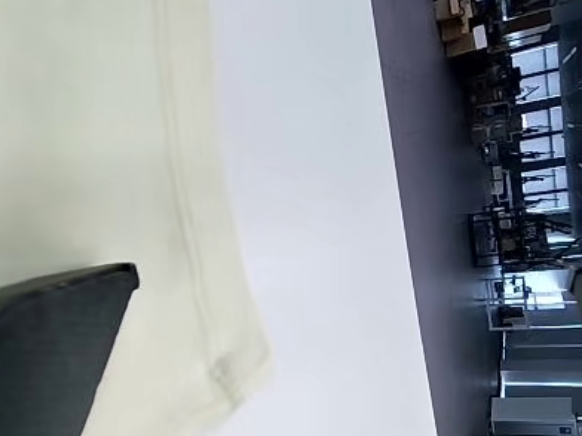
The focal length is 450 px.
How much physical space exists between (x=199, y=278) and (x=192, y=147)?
0.041 m

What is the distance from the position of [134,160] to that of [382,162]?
199 mm

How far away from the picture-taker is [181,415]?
0.124 m

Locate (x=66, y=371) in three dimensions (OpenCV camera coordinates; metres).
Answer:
(-0.036, 0.025, 0.078)

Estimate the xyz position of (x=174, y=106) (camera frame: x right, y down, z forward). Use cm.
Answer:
(-3.4, -3.3, 14.4)

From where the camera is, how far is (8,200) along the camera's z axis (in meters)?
0.100

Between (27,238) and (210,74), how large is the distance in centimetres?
8.3

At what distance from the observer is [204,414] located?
0.131 meters

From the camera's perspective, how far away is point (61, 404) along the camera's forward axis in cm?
7.7

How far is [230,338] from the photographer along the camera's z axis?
0.475ft

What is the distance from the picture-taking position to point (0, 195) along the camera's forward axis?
0.099m

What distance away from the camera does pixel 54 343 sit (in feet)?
0.246

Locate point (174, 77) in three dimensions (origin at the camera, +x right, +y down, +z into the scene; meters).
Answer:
(-0.035, -0.042, 0.147)

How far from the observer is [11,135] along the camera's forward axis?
0.103 m

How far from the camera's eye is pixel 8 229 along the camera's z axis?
0.324ft
